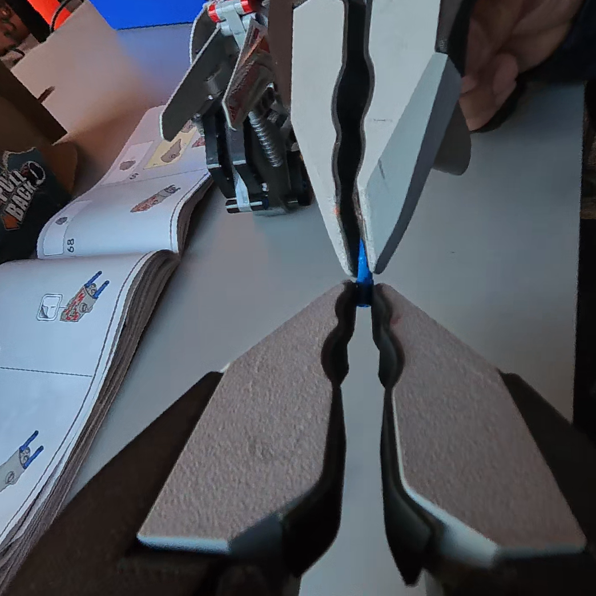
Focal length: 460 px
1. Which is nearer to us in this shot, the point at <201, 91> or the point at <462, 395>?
the point at <462, 395>
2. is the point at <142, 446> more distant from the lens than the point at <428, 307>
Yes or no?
no
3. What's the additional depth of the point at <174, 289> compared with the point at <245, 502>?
0.218 metres
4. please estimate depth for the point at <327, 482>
0.071 metres
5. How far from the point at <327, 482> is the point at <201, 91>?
0.241 metres
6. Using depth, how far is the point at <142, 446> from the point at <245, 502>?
0.023 metres
